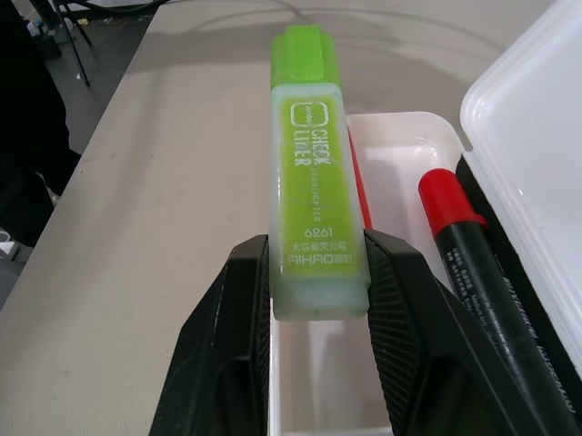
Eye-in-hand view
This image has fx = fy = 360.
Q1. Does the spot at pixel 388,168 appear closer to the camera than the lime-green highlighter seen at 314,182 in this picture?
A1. No.

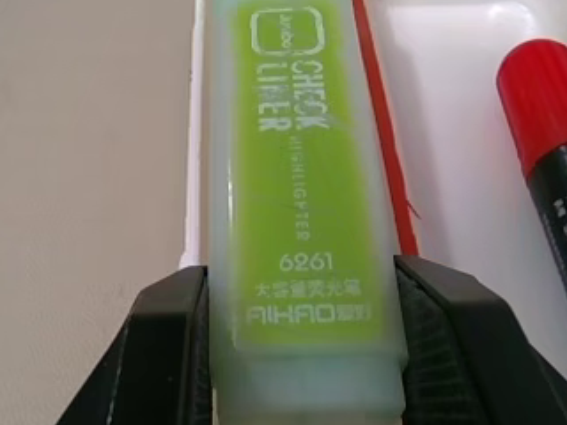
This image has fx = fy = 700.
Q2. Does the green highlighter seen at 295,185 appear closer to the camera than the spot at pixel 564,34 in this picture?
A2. Yes.

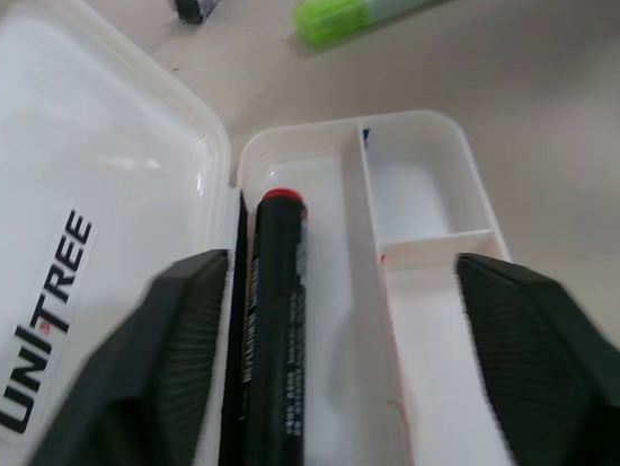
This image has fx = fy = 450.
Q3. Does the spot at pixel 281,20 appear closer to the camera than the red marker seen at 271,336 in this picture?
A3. No.

